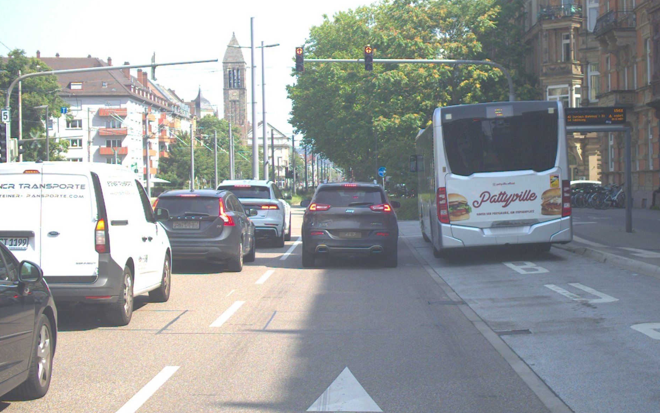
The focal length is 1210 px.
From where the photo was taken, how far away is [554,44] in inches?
3035

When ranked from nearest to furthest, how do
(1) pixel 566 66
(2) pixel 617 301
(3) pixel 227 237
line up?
(2) pixel 617 301 → (3) pixel 227 237 → (1) pixel 566 66

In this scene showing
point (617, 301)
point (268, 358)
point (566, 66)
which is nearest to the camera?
point (268, 358)

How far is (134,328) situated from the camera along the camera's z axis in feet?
42.5

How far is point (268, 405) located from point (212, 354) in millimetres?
2706

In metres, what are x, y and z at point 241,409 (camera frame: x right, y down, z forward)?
(-0.61, 1.39, 8.31)

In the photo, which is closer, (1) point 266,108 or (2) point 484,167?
(2) point 484,167

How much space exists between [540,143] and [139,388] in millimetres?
14446

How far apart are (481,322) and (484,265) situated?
9117 mm

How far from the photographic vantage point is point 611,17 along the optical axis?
5746 cm

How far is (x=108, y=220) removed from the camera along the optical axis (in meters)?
12.7

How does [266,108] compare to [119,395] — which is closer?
[119,395]

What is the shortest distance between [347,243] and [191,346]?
10.8 m

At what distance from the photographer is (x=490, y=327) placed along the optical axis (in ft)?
44.1

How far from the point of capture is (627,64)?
2289 inches

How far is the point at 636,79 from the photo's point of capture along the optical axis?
5795 cm

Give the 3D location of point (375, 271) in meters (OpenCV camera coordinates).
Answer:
(0.81, 1.17, 21.72)

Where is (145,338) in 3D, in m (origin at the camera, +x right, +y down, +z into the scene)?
(-1.89, 1.34, 12.31)

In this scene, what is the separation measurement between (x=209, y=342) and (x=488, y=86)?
219 ft

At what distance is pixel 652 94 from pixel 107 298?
1765 inches

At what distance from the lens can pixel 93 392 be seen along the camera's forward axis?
909 centimetres

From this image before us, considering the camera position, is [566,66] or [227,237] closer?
[227,237]

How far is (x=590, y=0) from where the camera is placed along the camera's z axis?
3012 inches
